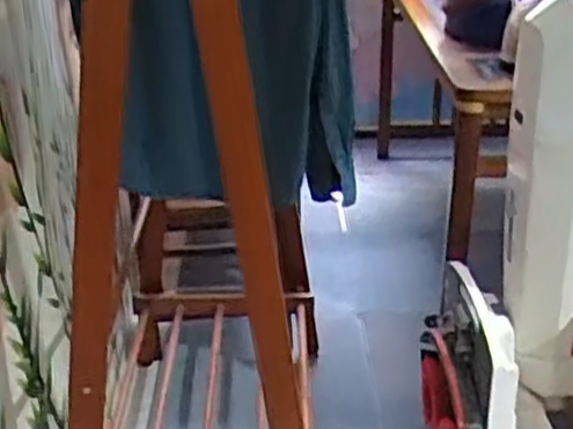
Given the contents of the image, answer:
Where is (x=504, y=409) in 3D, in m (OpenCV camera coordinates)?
(0.400, 0.360, 1.566)

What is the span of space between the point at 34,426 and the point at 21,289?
0.225 m

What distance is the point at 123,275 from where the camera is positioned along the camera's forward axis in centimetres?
186.3

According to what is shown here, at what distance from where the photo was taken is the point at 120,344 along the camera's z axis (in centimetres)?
209.1

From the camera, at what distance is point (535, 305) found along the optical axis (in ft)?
5.290

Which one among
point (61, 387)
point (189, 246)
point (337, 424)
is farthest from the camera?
point (189, 246)

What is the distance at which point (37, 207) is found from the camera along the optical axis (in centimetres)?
134.8

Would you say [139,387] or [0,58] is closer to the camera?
[0,58]

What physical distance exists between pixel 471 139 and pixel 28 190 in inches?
41.12

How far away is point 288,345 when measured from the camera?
6.887ft

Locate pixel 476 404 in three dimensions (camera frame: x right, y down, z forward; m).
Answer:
(0.352, 0.352, 1.581)

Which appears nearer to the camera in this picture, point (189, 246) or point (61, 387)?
point (61, 387)

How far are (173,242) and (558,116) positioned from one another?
4.468 feet

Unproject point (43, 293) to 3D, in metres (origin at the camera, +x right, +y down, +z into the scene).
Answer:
(-0.399, 0.130, 1.417)

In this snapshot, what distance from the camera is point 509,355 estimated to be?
161.3 centimetres

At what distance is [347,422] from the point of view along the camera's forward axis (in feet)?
6.456

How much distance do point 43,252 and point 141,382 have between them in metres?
0.814

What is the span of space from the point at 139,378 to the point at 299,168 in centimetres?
77.0

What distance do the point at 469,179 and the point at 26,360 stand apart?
1.069m

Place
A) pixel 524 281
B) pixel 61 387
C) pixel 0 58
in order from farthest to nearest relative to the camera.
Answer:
1. pixel 524 281
2. pixel 61 387
3. pixel 0 58

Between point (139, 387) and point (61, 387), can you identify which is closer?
point (61, 387)

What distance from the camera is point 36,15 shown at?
1309 mm

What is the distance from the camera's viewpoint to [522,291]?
64.19 inches
